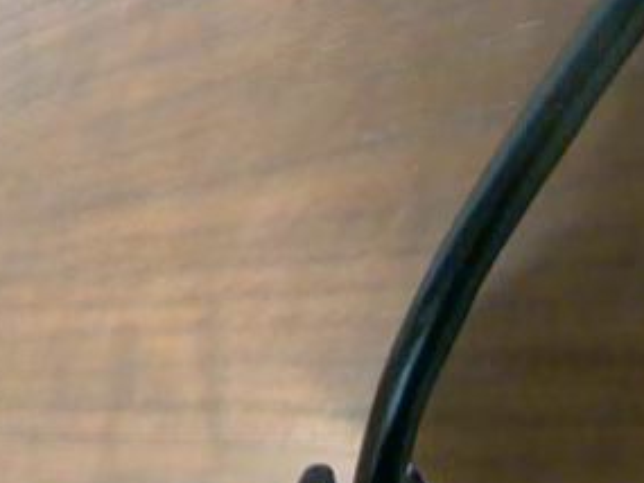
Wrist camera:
shallower of the point at (584,235) and the point at (175,344)	point at (584,235)
the point at (407,39) depth from viewpoint (cm)	10.6
depth reading for the point at (148,265) (cm)	13.2
depth to the point at (538,141) (cm)	9.6
distance camera to the point at (502,39) (cm)	9.9
the point at (536,461) depth value (cm)	9.7
